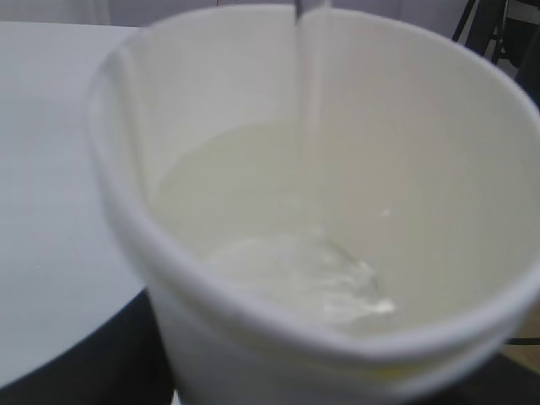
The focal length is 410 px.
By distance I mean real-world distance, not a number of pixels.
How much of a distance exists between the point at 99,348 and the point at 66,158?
0.289 m

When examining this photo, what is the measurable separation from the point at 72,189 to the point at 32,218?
0.035 m

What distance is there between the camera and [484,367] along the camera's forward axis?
0.070 metres

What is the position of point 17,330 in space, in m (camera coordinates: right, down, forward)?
(-0.131, 0.074, 0.218)

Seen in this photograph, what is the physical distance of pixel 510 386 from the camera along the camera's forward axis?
0.065 metres

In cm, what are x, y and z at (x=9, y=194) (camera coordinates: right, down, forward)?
(-18.3, 0.4, 29.5)

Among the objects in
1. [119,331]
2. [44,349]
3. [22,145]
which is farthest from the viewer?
[22,145]

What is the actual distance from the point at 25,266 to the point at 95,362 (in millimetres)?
211

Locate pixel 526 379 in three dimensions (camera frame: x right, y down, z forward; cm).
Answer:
(4.1, 3.0, 6.7)

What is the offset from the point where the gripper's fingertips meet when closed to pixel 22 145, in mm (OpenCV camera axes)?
(-203, -67, 219)

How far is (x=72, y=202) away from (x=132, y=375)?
0.253m

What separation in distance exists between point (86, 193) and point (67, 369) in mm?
252

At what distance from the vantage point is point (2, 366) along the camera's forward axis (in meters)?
0.202

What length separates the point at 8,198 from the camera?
291 mm

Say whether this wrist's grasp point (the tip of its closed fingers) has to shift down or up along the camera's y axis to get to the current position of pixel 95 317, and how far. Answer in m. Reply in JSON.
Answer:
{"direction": "down", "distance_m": 0.038}

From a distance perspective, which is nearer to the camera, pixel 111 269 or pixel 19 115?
pixel 111 269

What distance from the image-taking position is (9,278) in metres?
0.242

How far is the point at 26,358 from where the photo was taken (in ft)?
0.676

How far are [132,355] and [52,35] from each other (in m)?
0.538

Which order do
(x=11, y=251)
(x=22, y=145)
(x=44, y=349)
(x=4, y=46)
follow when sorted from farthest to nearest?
(x=4, y=46)
(x=22, y=145)
(x=11, y=251)
(x=44, y=349)

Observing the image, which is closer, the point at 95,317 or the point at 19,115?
the point at 95,317

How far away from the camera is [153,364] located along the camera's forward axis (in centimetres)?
8.1

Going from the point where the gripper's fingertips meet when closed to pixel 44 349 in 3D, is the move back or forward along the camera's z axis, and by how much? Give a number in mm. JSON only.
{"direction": "forward", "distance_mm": 90}

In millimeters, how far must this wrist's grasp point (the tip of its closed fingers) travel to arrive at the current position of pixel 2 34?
547

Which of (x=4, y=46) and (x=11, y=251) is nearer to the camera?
(x=11, y=251)

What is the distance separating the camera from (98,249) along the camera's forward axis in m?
0.262

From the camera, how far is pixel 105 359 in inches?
2.92
